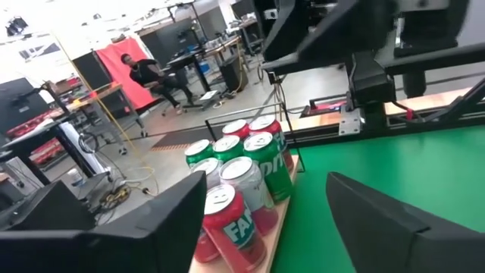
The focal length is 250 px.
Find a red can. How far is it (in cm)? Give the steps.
Pixel: (233, 233)
Endpoints: (212, 239), (251, 219)
Size in the image = √((251 - 212)² + (239 - 219)²) = 44 px
Real size ≈ 5.7 cm
Depth = focal length × real size / size in the image = 250 × 5.7 / 44 = 32.4 cm
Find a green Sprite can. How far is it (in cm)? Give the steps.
Pixel: (228, 147)
Endpoints: (213, 153), (241, 142)
Size in the image = √((241 - 213)² + (153 - 142)²) = 30 px
Real size ≈ 5.4 cm
Depth = focal length × real size / size in the image = 250 × 5.4 / 30 = 45.0 cm
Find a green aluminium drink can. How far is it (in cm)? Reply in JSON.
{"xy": [261, 150], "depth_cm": 40.1}
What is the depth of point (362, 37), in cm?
19.2
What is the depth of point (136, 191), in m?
2.66
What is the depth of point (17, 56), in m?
4.36
